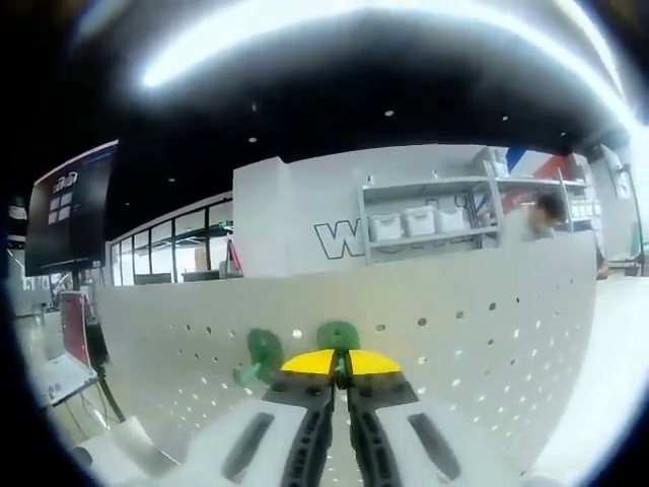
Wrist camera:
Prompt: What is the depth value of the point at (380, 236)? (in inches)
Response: 77.1in

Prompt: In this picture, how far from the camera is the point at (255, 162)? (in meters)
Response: 2.673m

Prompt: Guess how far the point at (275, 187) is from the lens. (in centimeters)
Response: 259.3cm

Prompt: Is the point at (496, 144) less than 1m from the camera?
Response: no

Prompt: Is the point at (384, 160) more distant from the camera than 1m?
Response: yes

